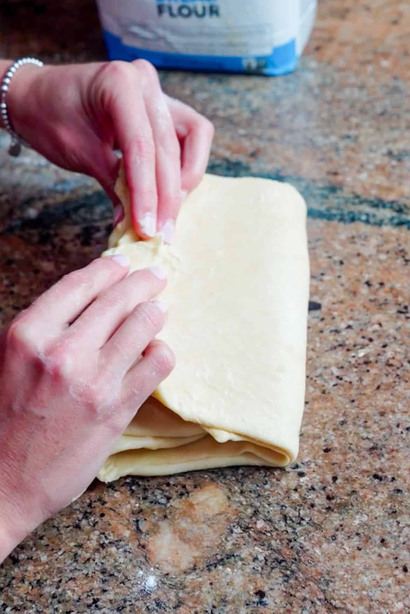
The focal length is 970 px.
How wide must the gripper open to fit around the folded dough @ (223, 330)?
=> 130 mm
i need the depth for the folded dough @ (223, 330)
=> 579 mm
